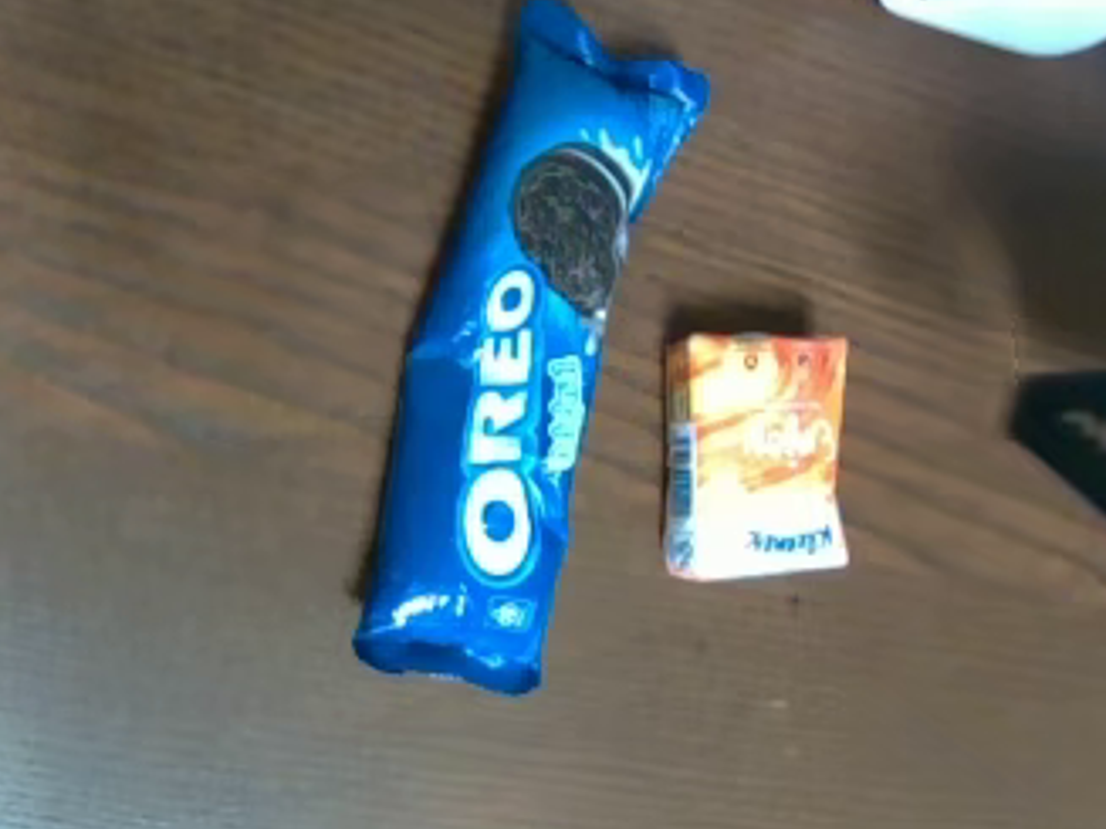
Down or up: in the picture, where is the blue packet located at x=596, y=120 compared with the orange packet located at x=755, y=387?
Answer: up
Would you say the orange packet located at x=755, y=387 is wider than 100 millimeters?
Answer: no
The blue packet located at x=596, y=120 remains still. In the picture, must the barcode travel down or up to get to it?
Answer: up
Tell me which way the orange packet located at x=755, y=387 should move sideways to be centred in the frame.
Answer: left
